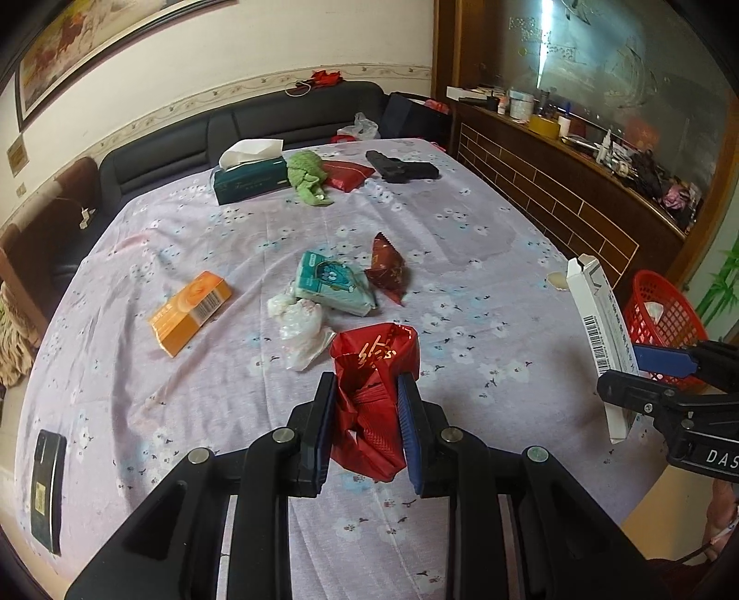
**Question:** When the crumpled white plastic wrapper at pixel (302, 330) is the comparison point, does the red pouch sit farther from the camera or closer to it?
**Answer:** farther

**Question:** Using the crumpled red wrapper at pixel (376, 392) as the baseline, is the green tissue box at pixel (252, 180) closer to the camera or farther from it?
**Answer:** farther

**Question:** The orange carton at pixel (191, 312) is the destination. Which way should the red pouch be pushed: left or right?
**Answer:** left

